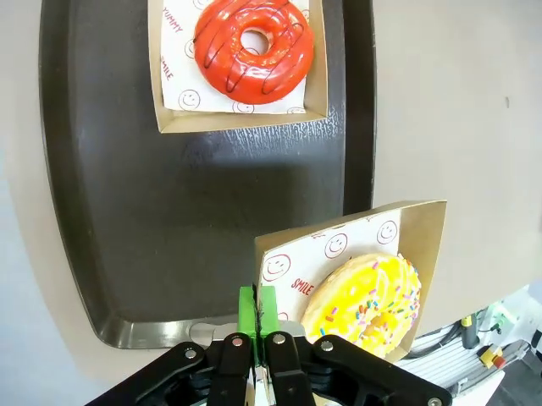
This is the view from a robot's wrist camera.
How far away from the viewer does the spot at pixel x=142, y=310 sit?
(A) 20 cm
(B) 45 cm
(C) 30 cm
(C)
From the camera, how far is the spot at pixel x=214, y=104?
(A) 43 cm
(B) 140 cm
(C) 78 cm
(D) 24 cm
(D)
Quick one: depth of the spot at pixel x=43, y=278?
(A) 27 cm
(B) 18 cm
(A)
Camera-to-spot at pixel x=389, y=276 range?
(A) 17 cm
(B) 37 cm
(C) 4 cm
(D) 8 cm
(A)
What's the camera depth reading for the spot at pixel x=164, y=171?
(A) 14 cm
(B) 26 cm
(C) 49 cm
(B)
